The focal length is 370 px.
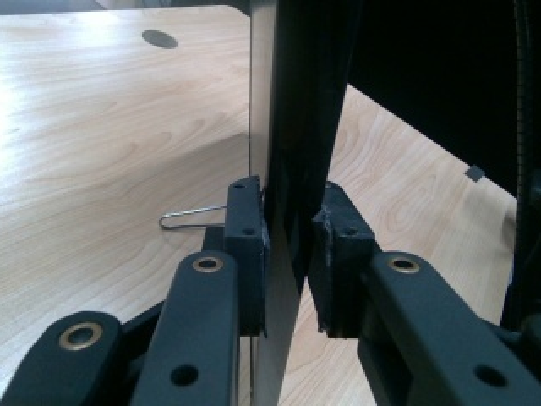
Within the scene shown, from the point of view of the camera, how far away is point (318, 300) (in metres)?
0.088

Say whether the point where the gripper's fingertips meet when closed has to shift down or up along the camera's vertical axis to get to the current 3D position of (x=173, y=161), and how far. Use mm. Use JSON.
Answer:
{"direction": "up", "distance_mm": 40}

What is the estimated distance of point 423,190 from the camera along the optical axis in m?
0.467

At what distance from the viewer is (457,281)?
0.369 m

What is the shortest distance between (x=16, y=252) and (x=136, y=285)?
0.255 ft

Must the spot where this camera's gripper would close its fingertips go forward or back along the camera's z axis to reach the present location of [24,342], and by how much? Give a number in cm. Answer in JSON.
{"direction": "forward", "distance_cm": 7.9}

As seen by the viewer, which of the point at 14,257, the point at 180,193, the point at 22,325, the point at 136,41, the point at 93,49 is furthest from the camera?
the point at 136,41

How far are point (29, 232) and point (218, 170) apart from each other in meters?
0.169

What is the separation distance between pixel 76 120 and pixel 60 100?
0.033 meters

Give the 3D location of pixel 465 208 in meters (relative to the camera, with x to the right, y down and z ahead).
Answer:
(0.243, 0.007, 0.474)

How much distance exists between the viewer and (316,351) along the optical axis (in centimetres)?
25.9

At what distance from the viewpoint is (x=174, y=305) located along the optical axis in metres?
0.062

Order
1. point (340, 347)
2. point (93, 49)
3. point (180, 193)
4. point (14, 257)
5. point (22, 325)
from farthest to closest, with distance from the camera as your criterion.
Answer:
1. point (93, 49)
2. point (180, 193)
3. point (340, 347)
4. point (14, 257)
5. point (22, 325)

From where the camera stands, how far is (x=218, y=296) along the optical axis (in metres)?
0.065

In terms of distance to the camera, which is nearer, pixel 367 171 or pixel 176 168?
pixel 176 168

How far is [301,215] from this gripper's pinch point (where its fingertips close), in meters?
0.027

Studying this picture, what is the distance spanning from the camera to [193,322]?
5.9cm

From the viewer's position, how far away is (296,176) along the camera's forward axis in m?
0.080

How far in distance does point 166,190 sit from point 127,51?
0.236 meters

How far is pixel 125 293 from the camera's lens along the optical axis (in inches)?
9.15

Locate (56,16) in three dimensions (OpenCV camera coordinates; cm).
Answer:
(-26.4, -23.1, 43.3)

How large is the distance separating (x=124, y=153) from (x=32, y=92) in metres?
0.109

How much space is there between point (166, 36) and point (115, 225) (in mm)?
348

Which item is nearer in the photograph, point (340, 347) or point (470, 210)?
point (340, 347)

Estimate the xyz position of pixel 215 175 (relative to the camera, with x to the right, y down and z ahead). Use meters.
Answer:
(-0.052, -0.026, 0.343)

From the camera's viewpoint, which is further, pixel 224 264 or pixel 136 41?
pixel 136 41

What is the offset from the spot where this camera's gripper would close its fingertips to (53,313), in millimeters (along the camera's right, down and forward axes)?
(-130, 63, 94)
